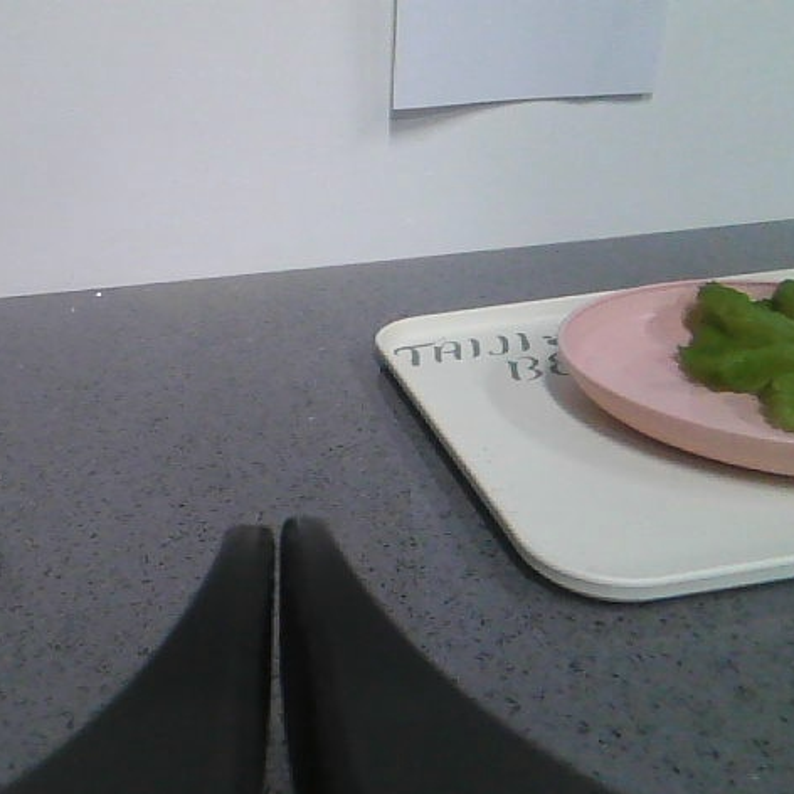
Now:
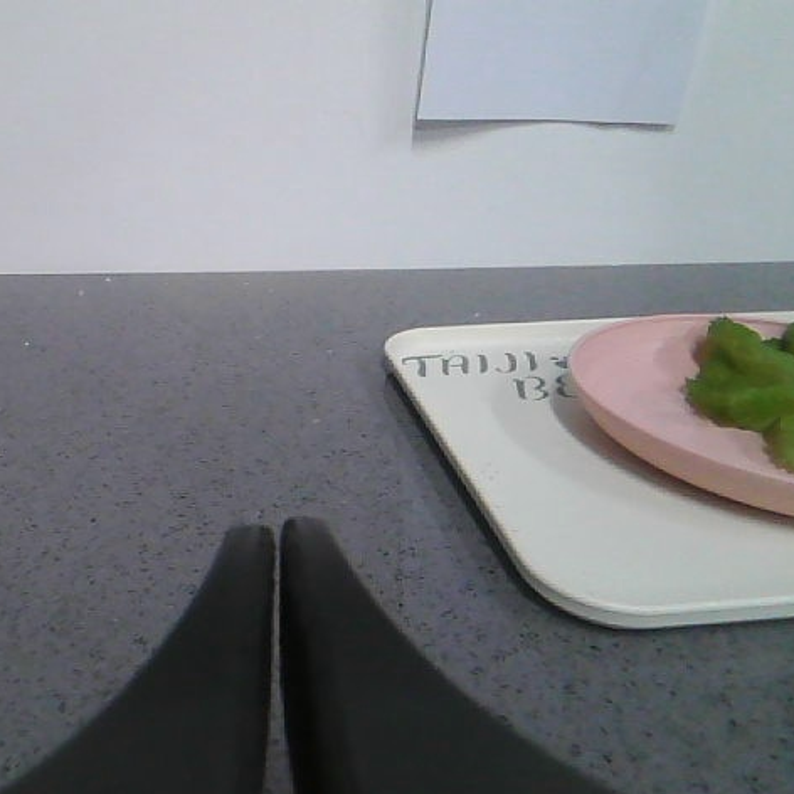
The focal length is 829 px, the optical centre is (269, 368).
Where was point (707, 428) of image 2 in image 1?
[702, 394]
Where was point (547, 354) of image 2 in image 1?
[539, 333]
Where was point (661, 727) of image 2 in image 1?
[669, 698]
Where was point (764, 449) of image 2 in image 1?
[760, 411]
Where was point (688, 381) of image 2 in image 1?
[681, 348]
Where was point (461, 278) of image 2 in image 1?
[450, 264]
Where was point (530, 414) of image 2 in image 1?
[525, 395]
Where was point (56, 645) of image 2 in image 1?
[62, 663]
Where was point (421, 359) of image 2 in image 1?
[413, 348]
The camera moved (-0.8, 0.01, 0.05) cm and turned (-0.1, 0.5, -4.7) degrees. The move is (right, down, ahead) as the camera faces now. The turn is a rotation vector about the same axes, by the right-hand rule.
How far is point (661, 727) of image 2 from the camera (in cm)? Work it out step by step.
Same point in image 1: (669, 698)
Lens distortion: small
Without the rotation = (669, 698) rotated by (0.1, -0.5, 4.7) degrees = (632, 726)
Disparity in x = 632 - 661 = -29 px
Pixels from centre = 632 - 269 = 363 px
Depth = (focal length · move right - pixels from centre · move ahead) / disparity = (829 · (-0.8) - 363 · 0.05) / (-29) = (-663.2 - 18.15) / (-29) = -681.35 / (-29) = 23.5 cm
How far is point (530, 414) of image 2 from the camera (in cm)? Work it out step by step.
Same point in image 1: (525, 395)
Lens distortion: small
Without the rotation = (525, 395) rotated by (0.1, -0.5, 4.7) degrees = (514, 414)
Disparity in x = 514 - 530 = -16 px
Pixels from centre = 514 - 269 = 245 px
Depth = (focal length · move right - pixels from centre · move ahead) / disparity = (829 · (-0.8) - 245 · 0.05) / (-16) = (-663.2 - 12.25) / (-16) = -675.45 / (-16) = 42.2 cm
